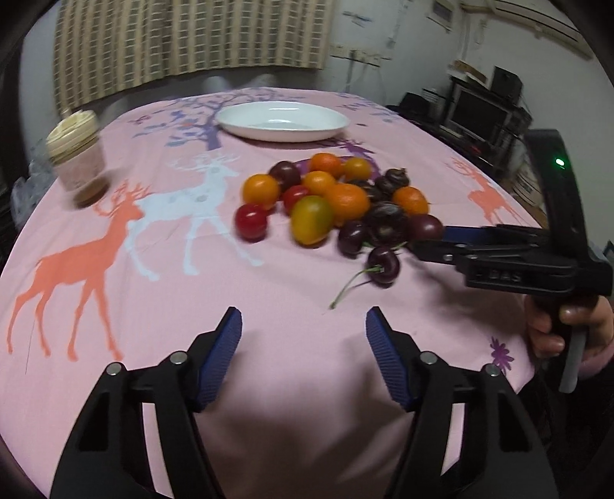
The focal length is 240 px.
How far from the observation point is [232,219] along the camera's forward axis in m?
0.22

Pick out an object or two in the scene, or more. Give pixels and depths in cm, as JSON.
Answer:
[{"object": "stemmed cherry", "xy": [383, 265], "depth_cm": 17.2}]

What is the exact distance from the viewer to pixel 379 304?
0.17m

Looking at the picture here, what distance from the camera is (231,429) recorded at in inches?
3.82

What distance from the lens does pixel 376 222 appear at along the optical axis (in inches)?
7.78

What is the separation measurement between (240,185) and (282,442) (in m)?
0.25

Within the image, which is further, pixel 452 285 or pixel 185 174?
pixel 185 174

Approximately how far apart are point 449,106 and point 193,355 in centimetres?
190.6

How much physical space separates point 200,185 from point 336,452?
28.4 centimetres

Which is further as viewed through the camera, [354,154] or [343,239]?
[354,154]

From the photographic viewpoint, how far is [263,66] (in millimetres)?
920

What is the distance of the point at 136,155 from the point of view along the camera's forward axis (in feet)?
0.99

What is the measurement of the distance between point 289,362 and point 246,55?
122.5 cm

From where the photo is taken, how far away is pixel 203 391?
63mm

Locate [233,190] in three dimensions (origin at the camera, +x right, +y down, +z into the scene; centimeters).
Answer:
(-8.0, -7.0, 25.3)

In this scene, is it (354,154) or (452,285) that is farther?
(354,154)

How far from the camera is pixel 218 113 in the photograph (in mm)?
380

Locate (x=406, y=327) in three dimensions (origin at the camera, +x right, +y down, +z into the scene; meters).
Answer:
(0.073, 0.053, 0.151)
